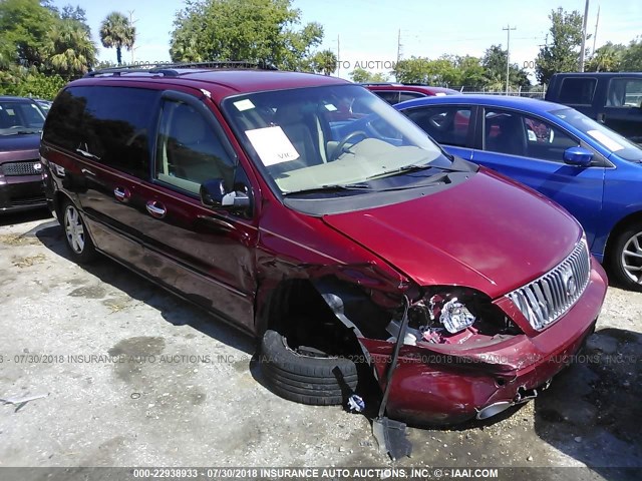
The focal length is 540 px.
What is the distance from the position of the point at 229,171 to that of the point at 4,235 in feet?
15.9

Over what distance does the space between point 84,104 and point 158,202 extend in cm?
188

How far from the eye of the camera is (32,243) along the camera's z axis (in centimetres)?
644

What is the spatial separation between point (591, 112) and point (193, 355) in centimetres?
829

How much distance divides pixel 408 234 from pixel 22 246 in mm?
5331

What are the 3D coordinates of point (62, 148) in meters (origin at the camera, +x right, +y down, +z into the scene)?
(-2.49, -0.89, 5.19)

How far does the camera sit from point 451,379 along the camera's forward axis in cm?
253

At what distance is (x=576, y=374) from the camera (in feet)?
11.2

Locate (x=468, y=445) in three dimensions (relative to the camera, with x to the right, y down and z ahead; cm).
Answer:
(77, 107, 280)

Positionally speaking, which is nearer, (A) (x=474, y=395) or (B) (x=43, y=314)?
(A) (x=474, y=395)

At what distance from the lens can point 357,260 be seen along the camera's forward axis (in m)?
2.66

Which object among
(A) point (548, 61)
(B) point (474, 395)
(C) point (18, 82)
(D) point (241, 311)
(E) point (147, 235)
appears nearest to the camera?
(B) point (474, 395)

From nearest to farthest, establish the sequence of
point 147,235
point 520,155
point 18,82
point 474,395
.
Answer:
point 474,395 < point 147,235 < point 520,155 < point 18,82

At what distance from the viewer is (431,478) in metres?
2.58

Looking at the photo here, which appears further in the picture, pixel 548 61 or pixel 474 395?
pixel 548 61

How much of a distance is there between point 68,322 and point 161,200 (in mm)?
1387

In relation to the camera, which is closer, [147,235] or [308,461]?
[308,461]

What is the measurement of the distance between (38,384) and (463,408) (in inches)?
105

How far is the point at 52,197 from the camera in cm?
566

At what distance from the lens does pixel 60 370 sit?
362 cm

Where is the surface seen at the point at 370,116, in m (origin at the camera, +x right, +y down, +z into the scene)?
(0.38, -0.94, 4.07)

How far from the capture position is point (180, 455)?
9.14ft

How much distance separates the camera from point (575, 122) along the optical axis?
5.11 m
